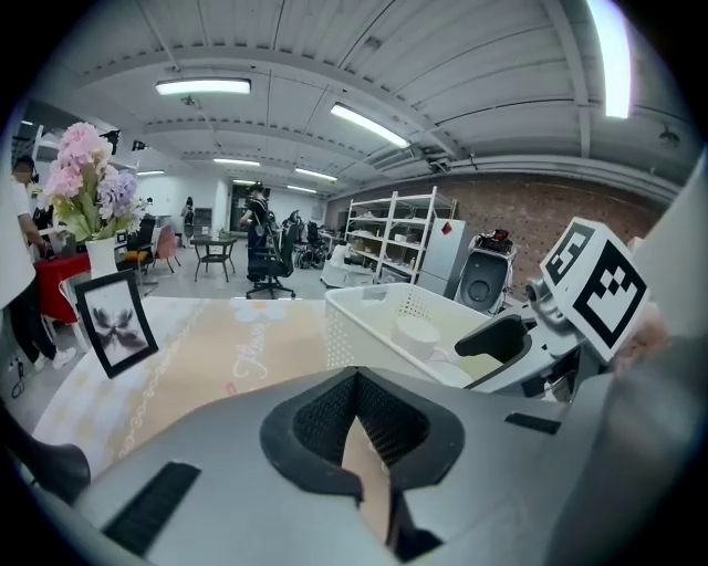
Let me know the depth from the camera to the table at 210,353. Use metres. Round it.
Approximately 0.24 metres.
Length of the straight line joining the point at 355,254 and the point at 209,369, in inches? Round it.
The distance is about 155 inches.
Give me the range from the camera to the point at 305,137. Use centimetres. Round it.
The depth is 259 centimetres.
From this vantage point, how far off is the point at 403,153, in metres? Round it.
Maybe 2.54 metres.
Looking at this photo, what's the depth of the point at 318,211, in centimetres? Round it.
It's 542 centimetres away.
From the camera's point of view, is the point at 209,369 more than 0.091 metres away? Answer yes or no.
yes
